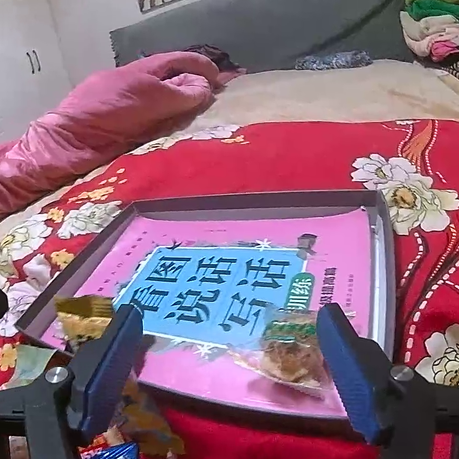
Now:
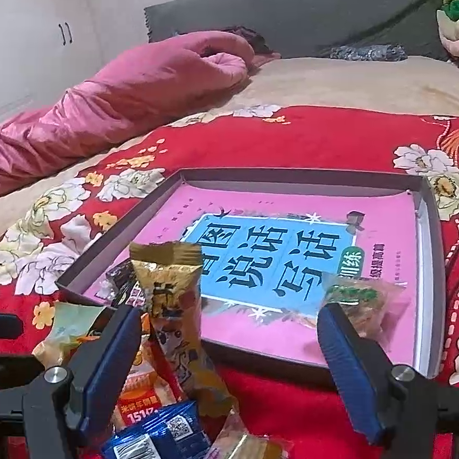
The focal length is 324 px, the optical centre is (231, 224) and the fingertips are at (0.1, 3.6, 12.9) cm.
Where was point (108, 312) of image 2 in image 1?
[60, 355]
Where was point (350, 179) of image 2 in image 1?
[303, 199]
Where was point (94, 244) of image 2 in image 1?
[50, 285]
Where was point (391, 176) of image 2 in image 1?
[345, 193]
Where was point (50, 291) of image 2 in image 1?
[12, 333]
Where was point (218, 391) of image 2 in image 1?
[160, 432]
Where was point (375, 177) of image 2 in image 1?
[329, 195]
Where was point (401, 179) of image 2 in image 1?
[354, 196]
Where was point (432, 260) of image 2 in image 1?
[386, 282]
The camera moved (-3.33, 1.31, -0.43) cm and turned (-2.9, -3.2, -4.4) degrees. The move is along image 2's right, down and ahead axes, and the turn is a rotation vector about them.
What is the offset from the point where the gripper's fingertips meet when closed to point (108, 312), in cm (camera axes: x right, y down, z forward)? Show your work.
In image 1: (60, 355)
Lens distortion: too large to triangulate
Depth: about 21.6 cm
Right of the camera: about -8.9 cm
Down from the camera: about 6.3 cm
From the fingertips = (right, down, depth) - fingertips = (-8.9, 6.3, 21.6) - (0.1, 3.6, 12.9) = (-9.0, 2.7, 8.7) cm
Between the fingers? no
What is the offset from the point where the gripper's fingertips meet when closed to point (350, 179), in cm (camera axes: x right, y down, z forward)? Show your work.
In image 1: (303, 199)
Lens distortion: too large to triangulate
Depth: about 32.6 cm
Right of the camera: about 12.6 cm
Down from the camera: about -4.8 cm
From the fingertips = (right, down, depth) - fingertips = (12.6, -4.8, 32.6) - (0.1, 3.6, 12.9) = (12.5, -8.4, 19.7) cm
Between the fingers? no
